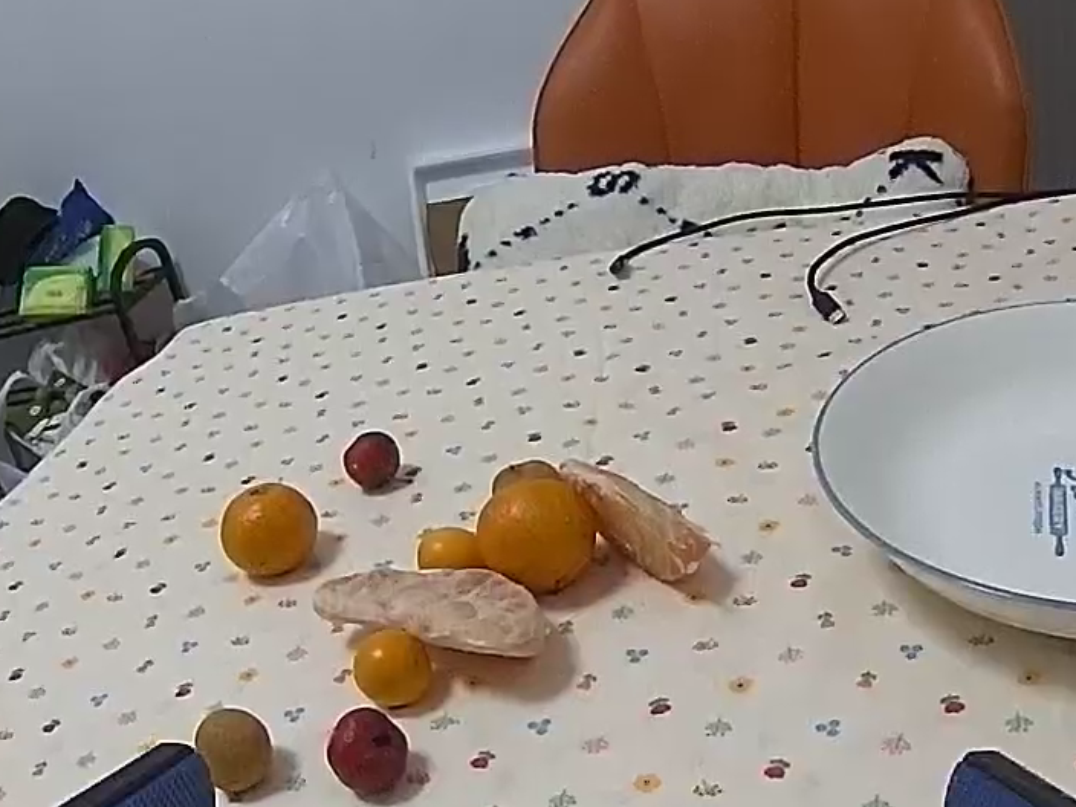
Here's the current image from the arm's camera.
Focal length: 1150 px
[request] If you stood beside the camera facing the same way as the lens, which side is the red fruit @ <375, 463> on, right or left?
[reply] Left.
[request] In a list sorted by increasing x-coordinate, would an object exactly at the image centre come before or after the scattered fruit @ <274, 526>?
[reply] After.
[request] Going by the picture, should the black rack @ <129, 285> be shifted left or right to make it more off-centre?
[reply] Left.
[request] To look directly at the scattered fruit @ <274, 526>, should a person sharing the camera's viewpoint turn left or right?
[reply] Left.
